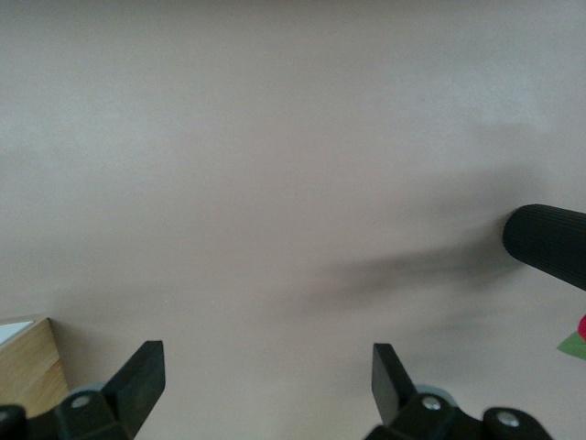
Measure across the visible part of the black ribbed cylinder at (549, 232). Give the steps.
Physical span ≈ 8.9 cm
Endpoints: (542, 270), (555, 208)
Span in the image = √((555 - 542)² + (270 - 208)²) = 63 px
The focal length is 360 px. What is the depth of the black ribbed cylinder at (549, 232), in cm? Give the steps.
Depth = focal length · physical span / span in the image = 360 · 8.9 / 63 = 50.9 cm
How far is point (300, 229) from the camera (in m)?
0.56
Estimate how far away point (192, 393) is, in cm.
60.9
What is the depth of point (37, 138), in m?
0.52
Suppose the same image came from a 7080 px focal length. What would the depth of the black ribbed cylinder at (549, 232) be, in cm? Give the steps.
Depth = focal length · physical span / span in the image = 7080 · 8.9 / 63 = 1000.2 cm
